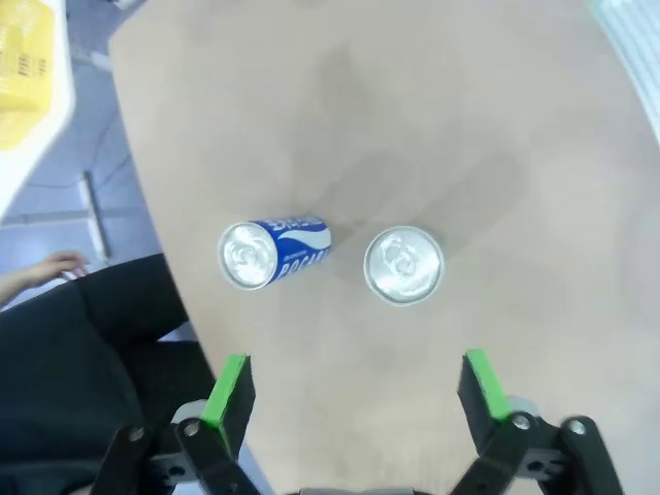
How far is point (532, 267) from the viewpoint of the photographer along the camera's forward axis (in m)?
0.33

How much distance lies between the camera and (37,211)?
1587 millimetres

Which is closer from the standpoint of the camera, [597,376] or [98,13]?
[597,376]

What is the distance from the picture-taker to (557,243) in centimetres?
31.8

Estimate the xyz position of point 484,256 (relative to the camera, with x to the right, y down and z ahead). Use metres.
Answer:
(0.152, 0.002, 0.344)

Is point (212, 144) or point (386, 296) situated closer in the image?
point (386, 296)

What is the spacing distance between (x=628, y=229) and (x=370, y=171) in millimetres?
278

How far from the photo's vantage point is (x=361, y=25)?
352mm

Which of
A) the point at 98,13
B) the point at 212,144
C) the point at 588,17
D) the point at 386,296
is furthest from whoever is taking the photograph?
the point at 98,13

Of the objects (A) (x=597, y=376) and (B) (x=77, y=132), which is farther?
(B) (x=77, y=132)

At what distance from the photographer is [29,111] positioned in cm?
50.3

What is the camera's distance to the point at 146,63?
1.484 ft

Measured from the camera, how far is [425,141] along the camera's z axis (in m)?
0.35

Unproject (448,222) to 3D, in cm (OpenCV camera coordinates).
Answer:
(11.7, -3.2, 35.1)

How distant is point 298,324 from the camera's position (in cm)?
41.5

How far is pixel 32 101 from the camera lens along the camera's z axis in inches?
19.20

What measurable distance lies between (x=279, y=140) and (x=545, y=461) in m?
0.38

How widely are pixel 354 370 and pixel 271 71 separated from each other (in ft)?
1.15

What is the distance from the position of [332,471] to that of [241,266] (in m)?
0.31

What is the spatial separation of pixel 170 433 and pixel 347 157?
0.33 metres

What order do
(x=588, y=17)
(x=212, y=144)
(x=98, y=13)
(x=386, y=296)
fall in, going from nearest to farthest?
(x=386, y=296) → (x=588, y=17) → (x=212, y=144) → (x=98, y=13)

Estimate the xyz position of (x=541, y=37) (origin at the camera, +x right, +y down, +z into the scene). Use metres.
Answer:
(0.219, -0.222, 0.293)

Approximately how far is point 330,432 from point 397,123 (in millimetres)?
360
